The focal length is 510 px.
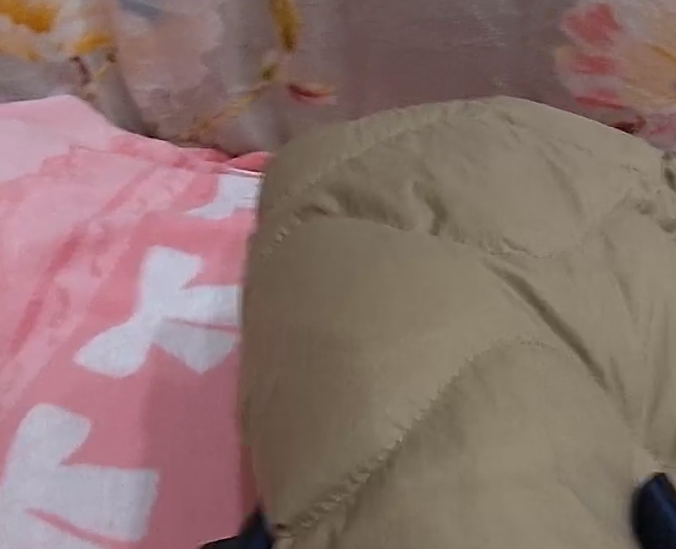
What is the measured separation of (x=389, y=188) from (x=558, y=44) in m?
0.29

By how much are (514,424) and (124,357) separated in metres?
0.23

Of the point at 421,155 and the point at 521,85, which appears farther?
the point at 521,85

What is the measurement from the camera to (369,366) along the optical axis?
106mm

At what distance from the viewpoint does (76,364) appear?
0.835 feet

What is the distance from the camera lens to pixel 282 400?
11.4 centimetres

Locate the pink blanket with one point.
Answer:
(8, 321)

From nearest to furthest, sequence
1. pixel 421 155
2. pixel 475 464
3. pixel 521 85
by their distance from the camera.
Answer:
pixel 475 464, pixel 421 155, pixel 521 85

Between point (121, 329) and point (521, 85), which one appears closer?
point (121, 329)

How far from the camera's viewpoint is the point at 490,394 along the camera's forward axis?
9.9 centimetres

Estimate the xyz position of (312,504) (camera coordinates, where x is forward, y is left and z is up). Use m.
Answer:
(0.093, 0.006, -0.044)

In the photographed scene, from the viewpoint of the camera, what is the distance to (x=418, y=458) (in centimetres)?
9.0

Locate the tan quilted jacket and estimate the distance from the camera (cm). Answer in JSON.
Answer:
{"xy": [547, 389], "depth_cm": 10.2}

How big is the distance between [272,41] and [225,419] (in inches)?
12.43

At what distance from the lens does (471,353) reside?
107mm

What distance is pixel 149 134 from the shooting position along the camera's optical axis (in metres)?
0.48

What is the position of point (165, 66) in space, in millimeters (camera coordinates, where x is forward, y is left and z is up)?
(432, 168, 193)

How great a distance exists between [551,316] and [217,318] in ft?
0.71

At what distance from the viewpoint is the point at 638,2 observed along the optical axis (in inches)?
11.93
